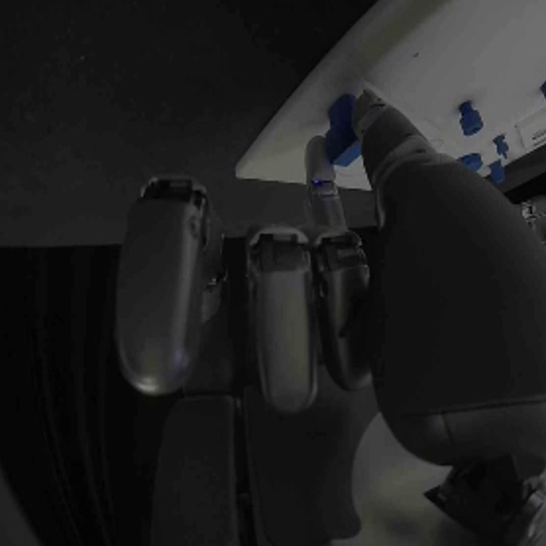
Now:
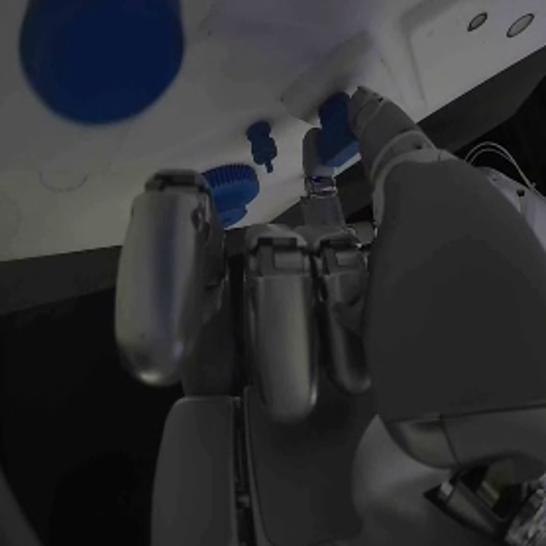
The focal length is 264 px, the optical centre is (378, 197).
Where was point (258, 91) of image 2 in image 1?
[513, 123]
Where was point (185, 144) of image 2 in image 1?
[475, 141]
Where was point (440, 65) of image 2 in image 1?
out of view
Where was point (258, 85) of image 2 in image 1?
[515, 121]
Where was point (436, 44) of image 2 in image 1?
out of view
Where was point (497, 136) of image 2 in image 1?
out of view
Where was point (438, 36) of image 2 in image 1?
out of view
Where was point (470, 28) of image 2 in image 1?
out of view
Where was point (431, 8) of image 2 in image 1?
out of view
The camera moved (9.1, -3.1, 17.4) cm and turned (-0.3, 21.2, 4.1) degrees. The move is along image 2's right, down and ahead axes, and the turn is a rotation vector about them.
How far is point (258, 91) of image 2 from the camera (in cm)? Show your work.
In image 1: (513, 123)
Lens distortion: too large to triangulate
Depth by eye ≈ 11.0 cm
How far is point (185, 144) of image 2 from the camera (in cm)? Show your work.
In image 1: (475, 141)
Lens distortion: too large to triangulate
Depth by eye ≈ 10.8 cm
